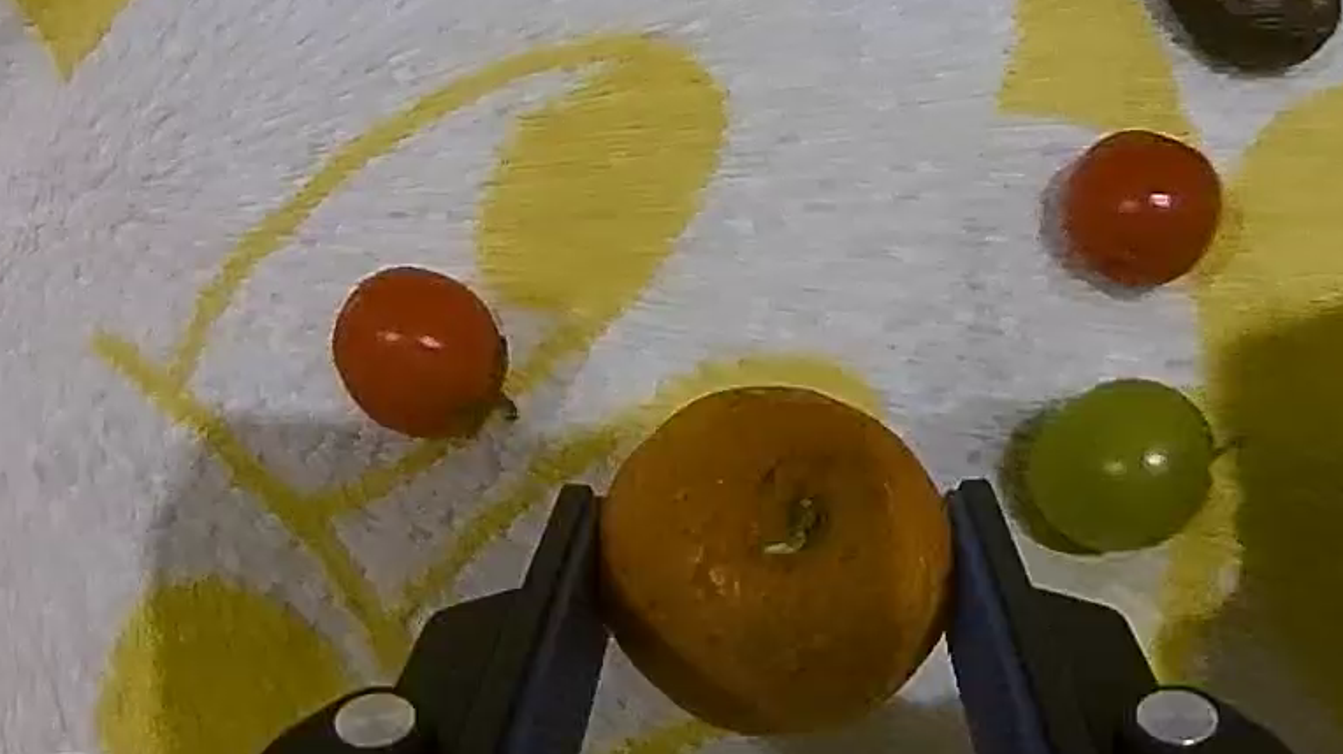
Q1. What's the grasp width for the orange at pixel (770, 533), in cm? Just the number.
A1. 3.5

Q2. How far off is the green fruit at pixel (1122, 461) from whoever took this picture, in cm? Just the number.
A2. 15.6

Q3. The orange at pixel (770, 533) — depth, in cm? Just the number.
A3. 10.1

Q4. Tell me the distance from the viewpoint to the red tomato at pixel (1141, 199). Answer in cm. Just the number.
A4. 17.5

